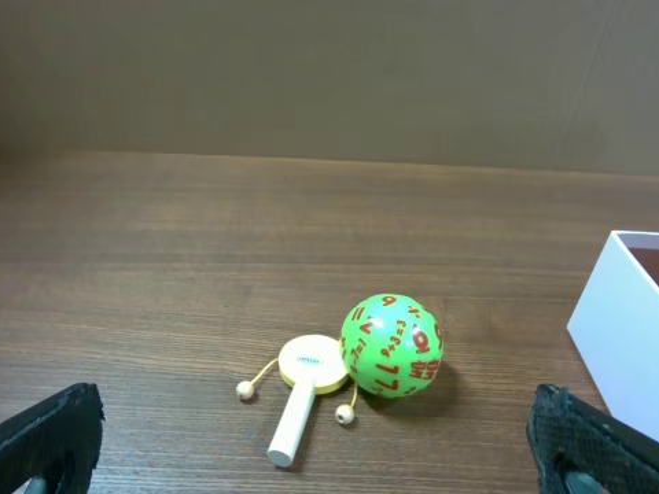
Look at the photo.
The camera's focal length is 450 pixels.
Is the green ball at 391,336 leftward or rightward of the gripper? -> Right for the green ball at 391,336.
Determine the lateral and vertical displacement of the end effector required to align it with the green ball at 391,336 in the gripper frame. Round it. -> You'd move 4 cm right and 9 cm down.
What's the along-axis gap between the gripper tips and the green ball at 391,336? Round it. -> About 14 cm, forward only.
